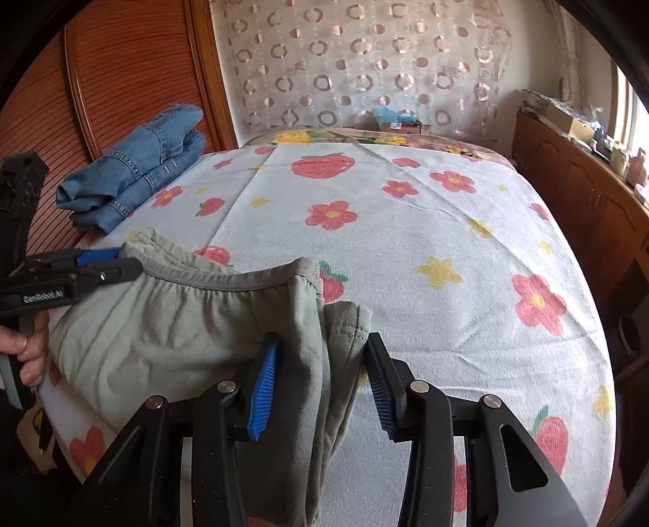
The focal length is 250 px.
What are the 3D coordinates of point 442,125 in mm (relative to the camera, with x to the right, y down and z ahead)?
(887, -1127, 1469)

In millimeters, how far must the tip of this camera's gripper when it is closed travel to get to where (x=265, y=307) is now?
42

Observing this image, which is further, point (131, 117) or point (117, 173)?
point (131, 117)

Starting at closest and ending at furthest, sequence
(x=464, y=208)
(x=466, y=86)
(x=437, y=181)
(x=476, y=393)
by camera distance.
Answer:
(x=476, y=393)
(x=464, y=208)
(x=437, y=181)
(x=466, y=86)

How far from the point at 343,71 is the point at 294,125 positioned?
0.621 m

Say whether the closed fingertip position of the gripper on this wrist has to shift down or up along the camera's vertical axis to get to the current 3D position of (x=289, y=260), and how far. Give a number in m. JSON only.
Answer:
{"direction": "up", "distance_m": 0.050}

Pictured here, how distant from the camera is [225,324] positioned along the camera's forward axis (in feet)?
0.468

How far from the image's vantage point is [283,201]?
0.243 metres

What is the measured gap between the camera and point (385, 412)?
0.074m

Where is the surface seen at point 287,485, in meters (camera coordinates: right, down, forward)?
(-0.014, 0.084, 0.077)

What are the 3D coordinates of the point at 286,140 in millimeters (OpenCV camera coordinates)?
(-177, -700, 1147)

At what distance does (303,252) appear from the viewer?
7.36 inches

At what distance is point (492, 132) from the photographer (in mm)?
1349

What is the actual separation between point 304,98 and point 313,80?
17.0cm

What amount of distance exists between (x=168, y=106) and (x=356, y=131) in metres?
0.953

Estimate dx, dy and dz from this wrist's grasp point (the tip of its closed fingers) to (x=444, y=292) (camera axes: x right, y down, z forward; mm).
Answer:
(75, -28, 16)

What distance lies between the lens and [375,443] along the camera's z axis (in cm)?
9.6

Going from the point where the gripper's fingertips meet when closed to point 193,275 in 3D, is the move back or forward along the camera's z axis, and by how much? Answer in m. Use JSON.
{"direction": "forward", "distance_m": 0.037}

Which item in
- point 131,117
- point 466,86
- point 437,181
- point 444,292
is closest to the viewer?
point 444,292

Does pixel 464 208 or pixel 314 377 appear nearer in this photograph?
pixel 314 377

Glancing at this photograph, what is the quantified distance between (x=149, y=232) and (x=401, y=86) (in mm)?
1927

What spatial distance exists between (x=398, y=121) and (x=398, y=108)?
155 millimetres

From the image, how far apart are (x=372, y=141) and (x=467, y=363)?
47.48 inches

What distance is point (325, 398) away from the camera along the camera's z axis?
105 millimetres

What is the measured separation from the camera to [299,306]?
0.125 meters

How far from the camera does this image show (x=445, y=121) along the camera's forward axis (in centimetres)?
143.7

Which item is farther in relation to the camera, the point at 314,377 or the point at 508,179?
the point at 508,179
